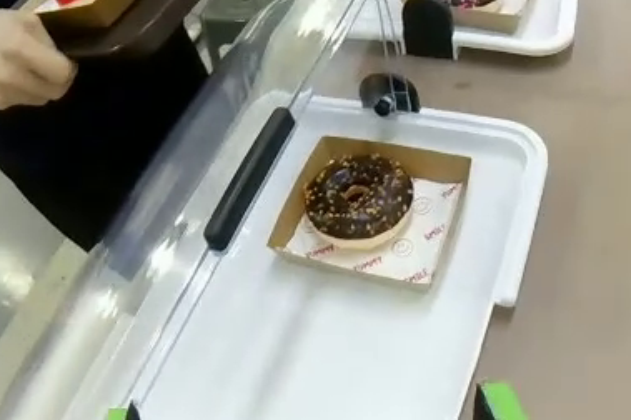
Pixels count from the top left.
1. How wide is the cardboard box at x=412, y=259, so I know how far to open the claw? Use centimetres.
14.6
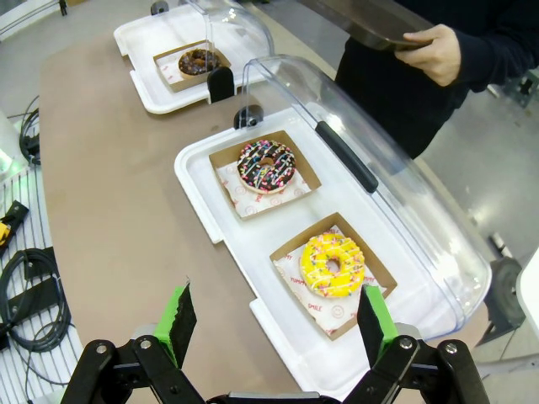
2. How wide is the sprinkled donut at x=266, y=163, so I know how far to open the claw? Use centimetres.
9.0
